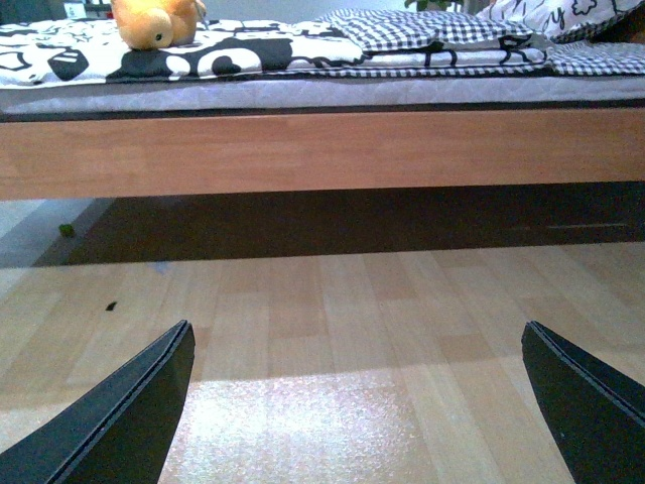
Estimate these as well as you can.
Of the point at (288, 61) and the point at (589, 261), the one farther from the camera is the point at (589, 261).
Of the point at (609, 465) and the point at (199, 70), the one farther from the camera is the point at (199, 70).
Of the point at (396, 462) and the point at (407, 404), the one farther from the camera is the point at (407, 404).
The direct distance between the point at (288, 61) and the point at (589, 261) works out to 91.2 cm.
